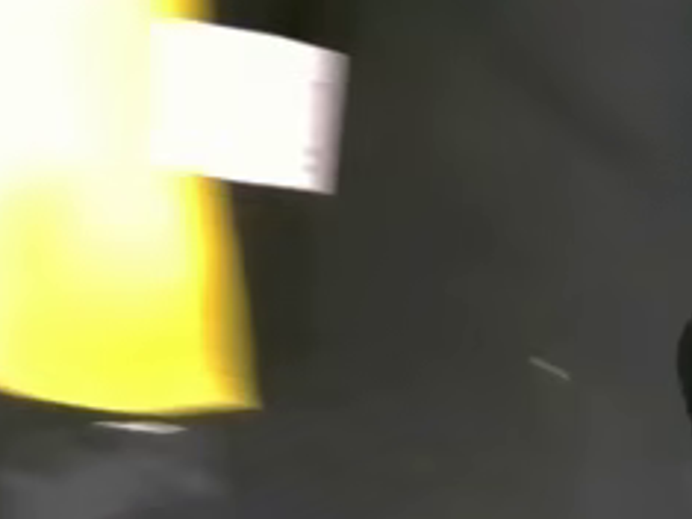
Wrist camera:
1. Give your best guess for how wide the small white tag at [248, 86] is.
0.044 metres.
2. What's the distance to the small white tag at [248, 86] from the camera position?
0.210 metres.
